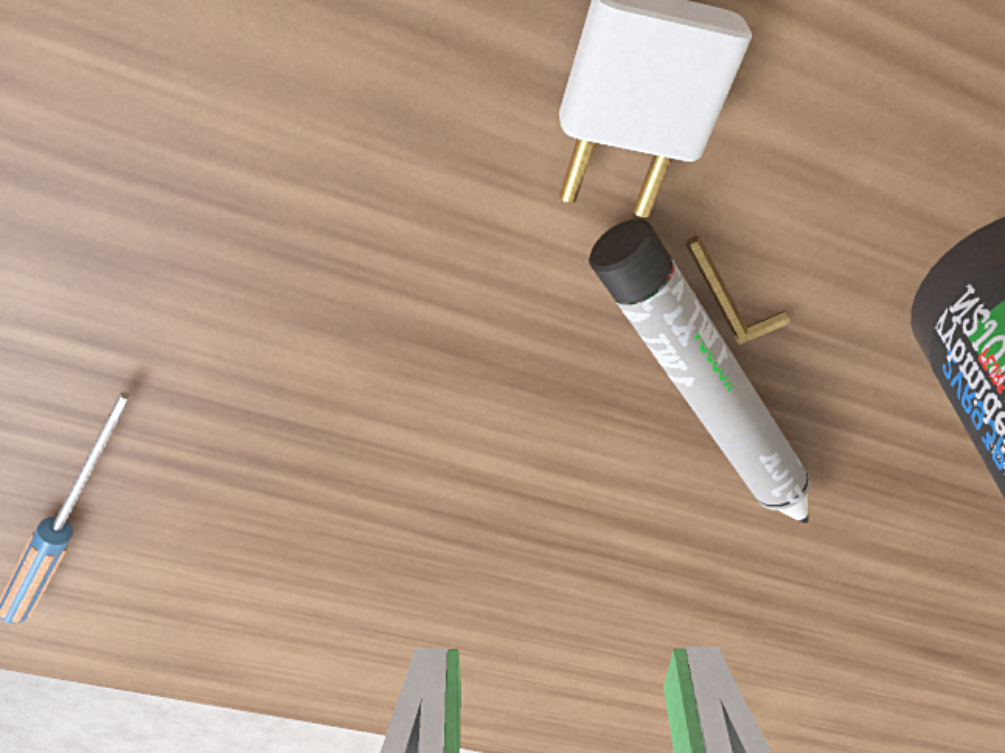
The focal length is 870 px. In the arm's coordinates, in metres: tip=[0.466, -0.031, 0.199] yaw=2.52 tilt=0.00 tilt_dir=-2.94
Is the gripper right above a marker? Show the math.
Marker: at (699, 364)
Where the gripper would land: (526, 168)
Error right in the image ~ 0.048 m
Error up in the image ~ -0.049 m
Image right, in the arm's axes = (cos(yaw), sin(yaw)) = (cos(2.52), sin(2.52)) = (-0.813, 0.582)
Image up, in the arm's axes = (-sin(yaw), cos(yaw)) = (-0.582, -0.813)
Move = error right * image right + error up * image up = 0.048 * (-0.813, 0.582) + (-0.049) * (-0.582, -0.813) = (-0.011, 0.068) m
Goal = tip + move = (0.466, -0.031) + (-0.011, 0.068) = (0.455, 0.037) m
Distance to move = sqrt((-0.011)**2 + 0.068**2) = 0.069 m
Lined up (within 0.02 m)? 0.069 >= 0.02, so no
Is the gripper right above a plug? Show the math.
Plug: at (650, 84)
Where the gripper would land: (526, 168)
Error right in the image ~ 0.025 m
Error up in the image ~ 0.027 m
Image right, in the arm's axes = (cos(yaw), sin(yaw)) = (cos(2.52), sin(2.52)) = (-0.813, 0.582)
Image up, in the arm's axes = (-sin(yaw), cos(yaw)) = (-0.582, -0.813)
Move = error right * image right + error up * image up = 0.025 * (-0.813, 0.582) + 0.027 * (-0.582, -0.813) = (-0.036, -0.007) m
Goal = tip + move = (0.466, -0.031) + (-0.036, -0.007) = (0.430, -0.038) m
Distance to move = sqrt((-0.036)**2 + (-0.007)**2) = 0.037 m
Lined up (within 0.02 m)? 0.037 >= 0.02, so no
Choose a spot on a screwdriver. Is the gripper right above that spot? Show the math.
Screwdriver: at (52, 537)
Where the gripper would land: (526, 168)
Error right in the image ~ -0.163 m
Error up in the image ~ -0.134 m
Image right, in the arm's axes = (cos(yaw), sin(yaw)) = (cos(2.52), sin(2.52)) = (-0.813, 0.582)
Image up, in the arm's axes = (-sin(yaw), cos(yaw)) = (-0.582, -0.813)
Move = error right * image right + error up * image up = -0.163 * (-0.813, 0.582) + (-0.134) * (-0.582, -0.813) = (0.211, 0.014) m
Goal = tip + move = (0.466, -0.031) + (0.211, 0.014) = (0.677, -0.017) m
Distance to move = sqrt(0.211**2 + 0.014**2) = 0.211 m
Lined up (within 0.02 m)? 0.211 >= 0.02, so no
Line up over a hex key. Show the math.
Hex key: at (726, 298)
Where the gripper would land: (526, 168)
Error right in the image ~ 0.056 m
Error up in the image ~ -0.039 m
Image right, in the arm's axes = (cos(yaw), sin(yaw)) = (cos(2.52), sin(2.52)) = (-0.813, 0.582)
Image up, in the arm's axes = (-sin(yaw), cos(yaw)) = (-0.582, -0.813)
Move = error right * image right + error up * image up = 0.056 * (-0.813, 0.582) + (-0.039) * (-0.582, -0.813) = (-0.023, 0.064) m
Goal = tip + move = (0.466, -0.031) + (-0.023, 0.064) = (0.443, 0.033) m
Distance to move = sqrt((-0.023)**2 + 0.064**2) = 0.068 m
Lined up to begin with (within 0.02 m)? 0.068 >= 0.02, so no
